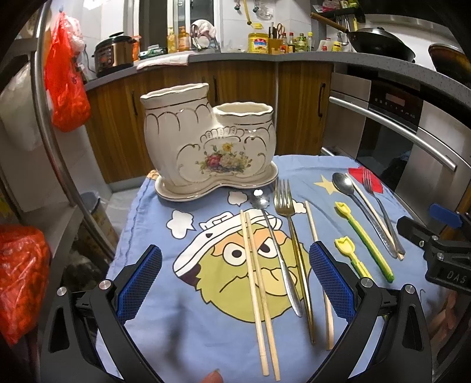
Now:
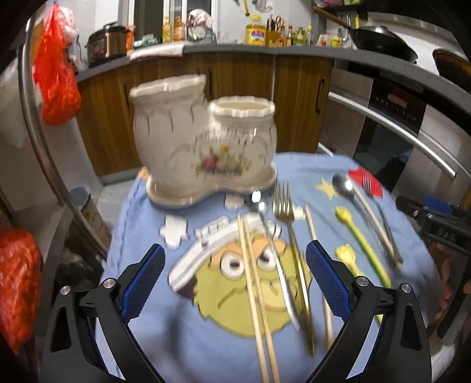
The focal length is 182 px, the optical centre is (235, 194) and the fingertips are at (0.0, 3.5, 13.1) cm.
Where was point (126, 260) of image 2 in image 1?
[134, 251]
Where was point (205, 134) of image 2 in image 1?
[209, 134]
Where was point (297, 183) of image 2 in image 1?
[297, 180]
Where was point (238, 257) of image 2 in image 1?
[240, 247]
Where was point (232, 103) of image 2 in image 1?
[234, 105]
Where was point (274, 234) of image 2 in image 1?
[275, 226]
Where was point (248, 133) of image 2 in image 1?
[248, 133]
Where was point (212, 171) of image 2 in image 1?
[216, 168]
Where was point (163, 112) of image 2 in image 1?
[171, 114]
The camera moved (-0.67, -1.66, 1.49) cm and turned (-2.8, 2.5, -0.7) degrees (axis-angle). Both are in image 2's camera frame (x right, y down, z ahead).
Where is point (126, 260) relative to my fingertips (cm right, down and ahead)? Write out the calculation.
In image 1: (134, 251)
Lens distortion: too large to triangulate
Depth by eye ≈ 16.4 cm
Right of the camera ≈ -12.0 cm
Down from the camera ≈ 7.2 cm
Offset = (right, down, depth) − fingertips = (-12.0, 7.2, 16.4) − (0.0, 3.5, 13.1) = (-12.0, 3.7, 3.3) cm
Between the fingers? no
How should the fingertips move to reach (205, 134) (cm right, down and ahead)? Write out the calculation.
In image 1: (209, 134)
Lens distortion: small
Without the rotation = (209, 134) rotated by (2.8, -2.5, 0.7) degrees = (201, 123)
Parallax in y = 123 − 134 = -11 px
Pixels from centre = 123 − 194 = -71 px
Depth = (focal length × move down − pixels from centre × move ahead) / parallax = (182 × (-1.66) − (-71) × 1.49) / (-11) = (-302.12 − (-105.79)) / (-11) = -196.33 / (-11) = 17.8 cm
Right of the camera ≈ -3.2 cm
Down from the camera ≈ -6.2 cm
Offset = (right, down, depth) − fingertips = (-3.2, -6.2, 17.8) − (0.0, 3.5, 13.1) = (-3.2, -9.7, 4.7) cm
Between the fingers? no
